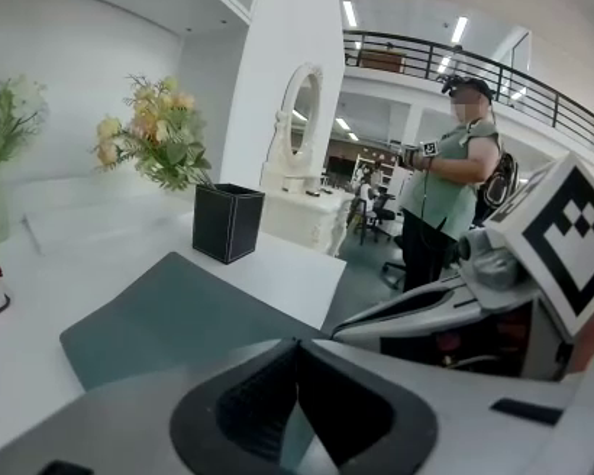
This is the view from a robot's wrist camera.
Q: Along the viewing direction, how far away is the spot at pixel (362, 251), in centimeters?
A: Looks like 303.0 centimeters.
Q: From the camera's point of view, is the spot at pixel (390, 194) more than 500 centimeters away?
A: no
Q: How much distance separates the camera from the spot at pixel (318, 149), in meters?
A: About 1.919 meters.
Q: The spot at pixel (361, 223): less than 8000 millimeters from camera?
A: yes
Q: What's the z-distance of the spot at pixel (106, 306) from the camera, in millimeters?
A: Somewhere near 204 millimeters.
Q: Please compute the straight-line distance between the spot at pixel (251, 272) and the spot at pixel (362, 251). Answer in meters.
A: Close to 2.857 meters.
